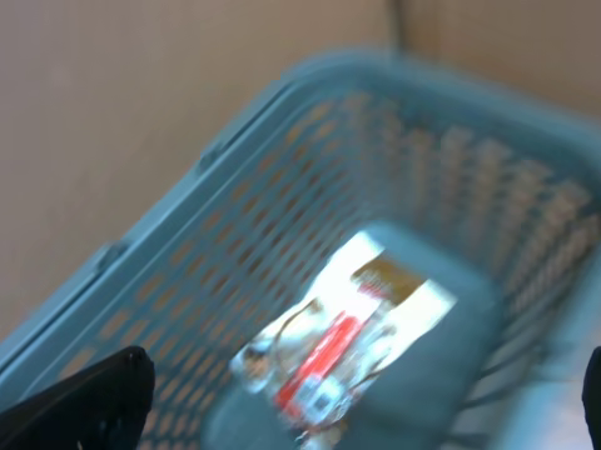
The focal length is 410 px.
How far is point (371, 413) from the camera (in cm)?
44.5
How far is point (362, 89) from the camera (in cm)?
36.9
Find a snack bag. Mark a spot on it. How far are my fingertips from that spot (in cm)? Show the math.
Where the fingertips would meet: at (357, 370), depth ≈ 9.5 cm
Snack bag: at (312, 361), depth ≈ 45.1 cm
Ahead = object depth − fingertip depth = 45.1 − 9.5 = 35.6 cm
Right of the fingertips ≈ -5.4 cm
Down from the fingertips ≈ 11.7 cm
Total distance = √(ahead² + right² + down²) = √(35.6² + (-5.4)² + 11.7²) = 37.9 cm
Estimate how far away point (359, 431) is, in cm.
43.8
